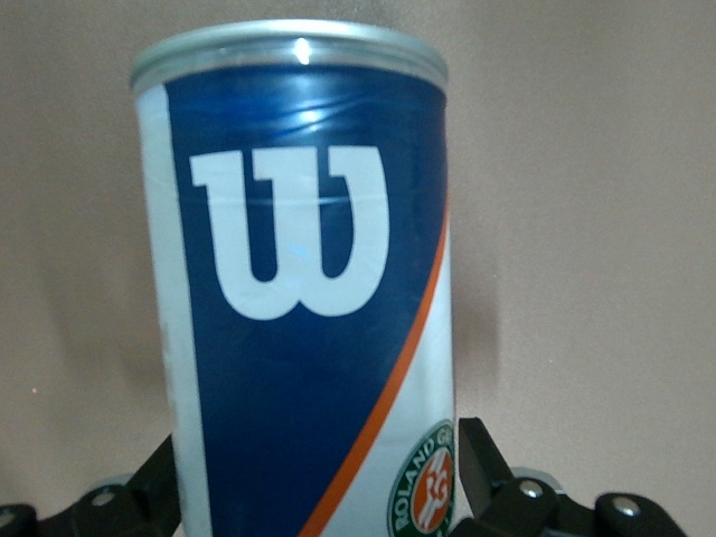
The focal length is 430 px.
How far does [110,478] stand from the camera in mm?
153

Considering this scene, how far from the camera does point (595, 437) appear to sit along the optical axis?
169mm

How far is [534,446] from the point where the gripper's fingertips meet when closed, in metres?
0.079

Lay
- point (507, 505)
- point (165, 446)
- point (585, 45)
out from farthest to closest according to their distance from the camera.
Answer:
point (585, 45), point (165, 446), point (507, 505)

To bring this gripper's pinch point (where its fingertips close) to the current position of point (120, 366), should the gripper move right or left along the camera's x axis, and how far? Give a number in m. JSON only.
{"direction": "left", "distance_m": 0.075}

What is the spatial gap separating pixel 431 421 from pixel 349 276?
0.041m

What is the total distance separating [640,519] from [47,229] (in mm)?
187

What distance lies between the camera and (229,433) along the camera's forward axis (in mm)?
94

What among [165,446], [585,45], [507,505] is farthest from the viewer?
[585,45]

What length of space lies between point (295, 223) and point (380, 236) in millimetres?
18

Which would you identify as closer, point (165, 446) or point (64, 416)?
point (165, 446)

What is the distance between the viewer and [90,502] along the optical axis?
10.1 centimetres

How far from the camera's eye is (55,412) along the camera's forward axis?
0.503ft

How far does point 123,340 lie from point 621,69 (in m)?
0.202

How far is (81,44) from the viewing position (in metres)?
0.141

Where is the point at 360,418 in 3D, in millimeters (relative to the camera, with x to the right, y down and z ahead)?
(0, 33, 95)

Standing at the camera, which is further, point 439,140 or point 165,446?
point 165,446

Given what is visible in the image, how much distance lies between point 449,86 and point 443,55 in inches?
0.42

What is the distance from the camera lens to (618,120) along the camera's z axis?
155 mm

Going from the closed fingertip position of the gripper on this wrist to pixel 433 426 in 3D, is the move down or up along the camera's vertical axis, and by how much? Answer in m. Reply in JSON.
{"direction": "up", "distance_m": 0.022}

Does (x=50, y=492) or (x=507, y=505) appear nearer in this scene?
(x=507, y=505)

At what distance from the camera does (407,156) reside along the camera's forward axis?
94mm

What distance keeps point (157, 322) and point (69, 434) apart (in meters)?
0.052

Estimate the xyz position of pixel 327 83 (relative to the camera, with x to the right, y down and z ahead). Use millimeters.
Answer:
(-7, -37, 86)

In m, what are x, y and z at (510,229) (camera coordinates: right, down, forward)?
(0.055, -0.015, 0.157)

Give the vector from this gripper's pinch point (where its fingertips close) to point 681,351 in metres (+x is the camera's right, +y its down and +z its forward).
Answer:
(0.136, -0.028, 0.003)

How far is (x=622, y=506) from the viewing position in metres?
0.095
